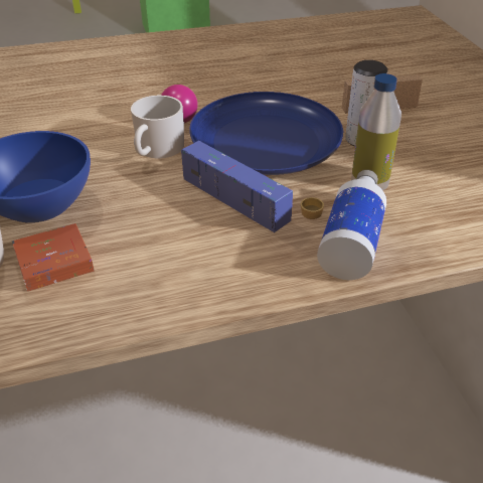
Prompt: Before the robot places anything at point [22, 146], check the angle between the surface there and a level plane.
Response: 73 deg

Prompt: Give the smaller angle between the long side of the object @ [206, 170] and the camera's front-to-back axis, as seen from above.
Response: 46 deg

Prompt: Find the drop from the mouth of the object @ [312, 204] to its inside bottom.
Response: 0.01m

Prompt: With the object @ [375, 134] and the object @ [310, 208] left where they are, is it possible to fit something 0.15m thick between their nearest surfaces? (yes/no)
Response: No

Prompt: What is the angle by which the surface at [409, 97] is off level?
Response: 90 deg

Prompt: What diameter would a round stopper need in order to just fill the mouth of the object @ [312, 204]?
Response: 0.03m

